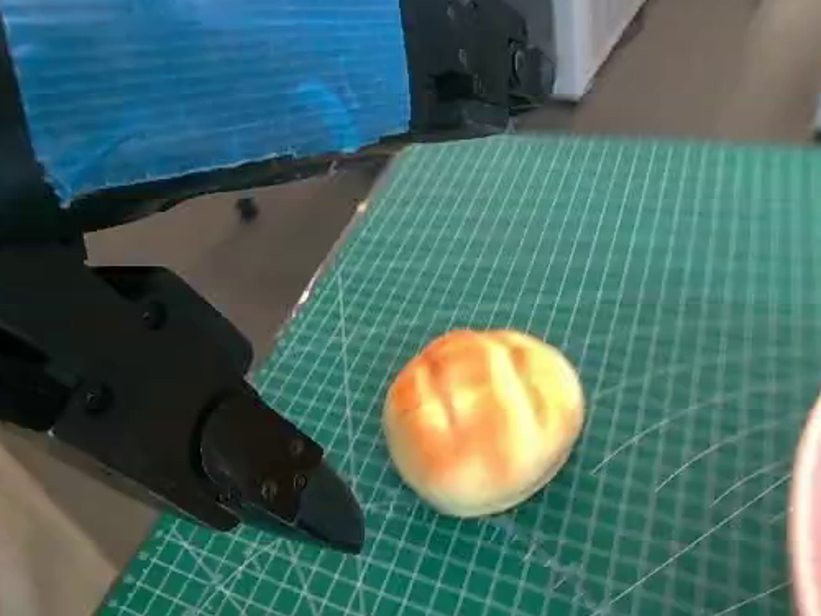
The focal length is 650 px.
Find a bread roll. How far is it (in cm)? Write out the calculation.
Location: (483, 411)
Edges: (409, 483), (558, 351)
Apparent size = sqrt((558 - 409)^2 + (483 - 351)^2) = 199 px
Real size ≈ 7.8 cm
Distance from the camera = focal length * real size / apparent size = 650 * 7.8 / 199 = 25.5 cm
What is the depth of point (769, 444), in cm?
25.2
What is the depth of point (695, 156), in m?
0.386
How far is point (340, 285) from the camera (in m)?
0.366
